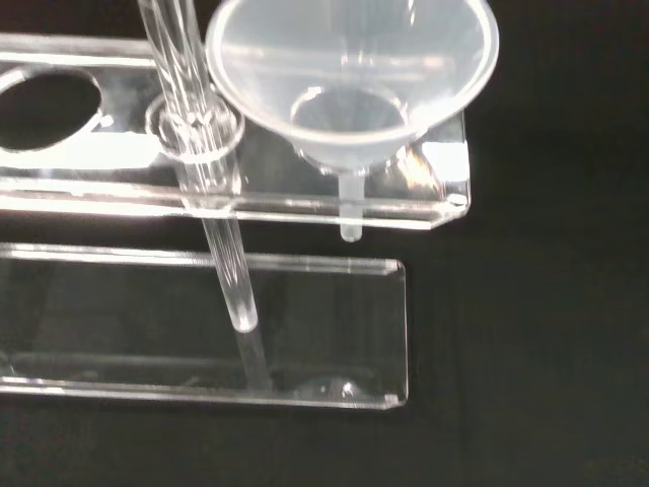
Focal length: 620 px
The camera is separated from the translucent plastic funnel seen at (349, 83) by 22.6 centimeters.
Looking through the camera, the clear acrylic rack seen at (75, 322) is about 38.4 centimeters away.
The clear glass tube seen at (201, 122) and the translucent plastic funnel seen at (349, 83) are 5.5 centimeters apart.
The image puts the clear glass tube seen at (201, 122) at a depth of 22.0 centimeters.
